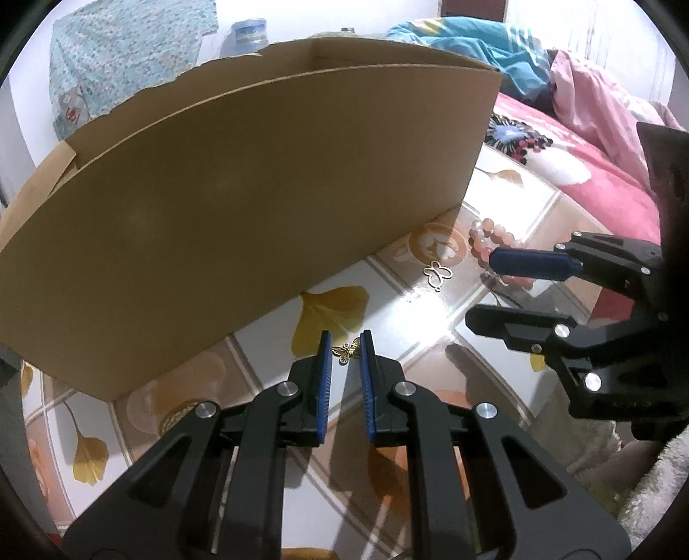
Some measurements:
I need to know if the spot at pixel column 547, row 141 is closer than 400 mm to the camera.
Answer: yes
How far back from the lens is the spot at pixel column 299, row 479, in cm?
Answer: 9.1 cm
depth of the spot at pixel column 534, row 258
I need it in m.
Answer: 0.127 m
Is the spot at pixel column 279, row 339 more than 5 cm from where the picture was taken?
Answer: yes
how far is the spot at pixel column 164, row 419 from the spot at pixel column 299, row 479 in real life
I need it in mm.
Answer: 78 mm
